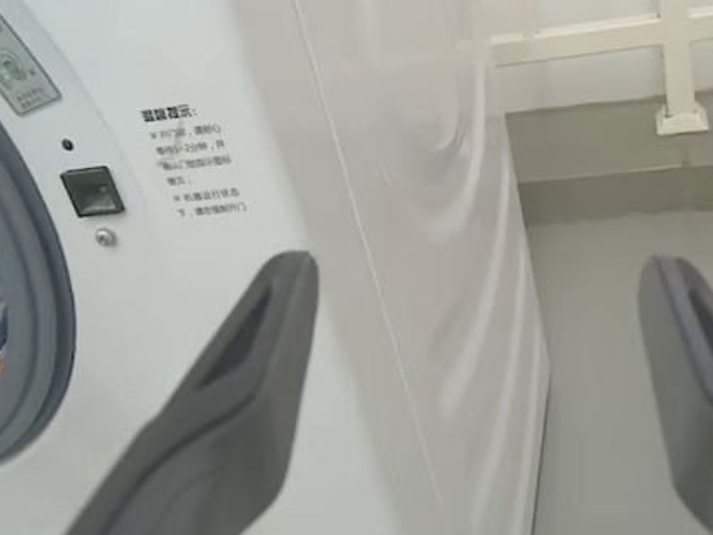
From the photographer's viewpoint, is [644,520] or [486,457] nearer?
[486,457]

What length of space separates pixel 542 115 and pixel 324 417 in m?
1.107

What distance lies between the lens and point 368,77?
39.7cm

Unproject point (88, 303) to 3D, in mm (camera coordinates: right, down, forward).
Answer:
(-124, 16, 401)

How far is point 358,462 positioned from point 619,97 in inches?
42.62

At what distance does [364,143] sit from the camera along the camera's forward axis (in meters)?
0.386

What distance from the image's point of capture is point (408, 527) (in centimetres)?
41.2

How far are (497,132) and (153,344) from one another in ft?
1.380

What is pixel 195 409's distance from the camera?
8.5 cm

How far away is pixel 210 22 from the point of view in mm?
286

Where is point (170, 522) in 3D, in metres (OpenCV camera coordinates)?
(-0.016, 0.022, 0.074)

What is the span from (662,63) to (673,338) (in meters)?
1.179

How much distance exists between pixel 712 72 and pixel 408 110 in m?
0.983

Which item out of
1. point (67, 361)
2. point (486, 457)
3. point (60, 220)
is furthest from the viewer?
point (486, 457)

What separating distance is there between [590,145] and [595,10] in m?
0.208

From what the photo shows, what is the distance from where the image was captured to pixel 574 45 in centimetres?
118.5

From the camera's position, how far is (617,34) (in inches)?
45.51

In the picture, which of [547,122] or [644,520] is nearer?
[644,520]

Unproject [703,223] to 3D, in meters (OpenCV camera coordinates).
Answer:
(0.477, -0.060, 1.082)

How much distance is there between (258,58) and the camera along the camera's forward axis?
0.983 ft

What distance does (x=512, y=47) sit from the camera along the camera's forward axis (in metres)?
1.211

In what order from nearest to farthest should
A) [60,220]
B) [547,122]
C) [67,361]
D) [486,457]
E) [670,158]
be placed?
[60,220]
[67,361]
[486,457]
[670,158]
[547,122]

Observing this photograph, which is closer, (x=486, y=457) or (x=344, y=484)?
(x=344, y=484)
